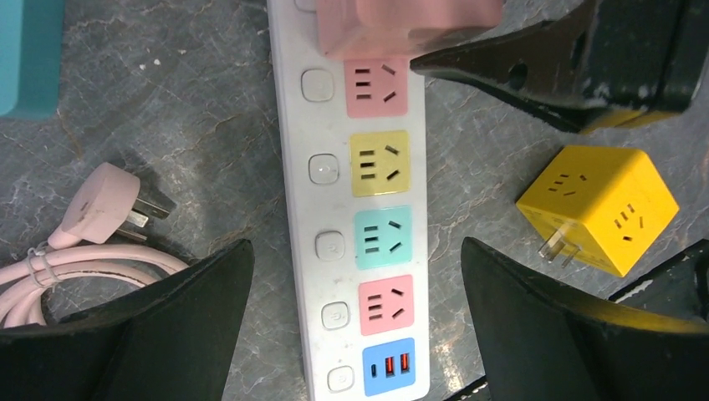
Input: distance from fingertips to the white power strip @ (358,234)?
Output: Around 5.1 centimetres
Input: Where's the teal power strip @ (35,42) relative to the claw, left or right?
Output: Left
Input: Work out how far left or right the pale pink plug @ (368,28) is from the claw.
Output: Right: 0.5 centimetres
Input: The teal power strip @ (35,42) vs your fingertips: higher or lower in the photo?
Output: Higher
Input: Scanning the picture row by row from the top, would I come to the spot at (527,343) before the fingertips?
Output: No
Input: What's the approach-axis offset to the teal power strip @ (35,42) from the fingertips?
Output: Around 6.9 centimetres
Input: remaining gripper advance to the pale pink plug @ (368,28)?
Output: Around 4.6 centimetres
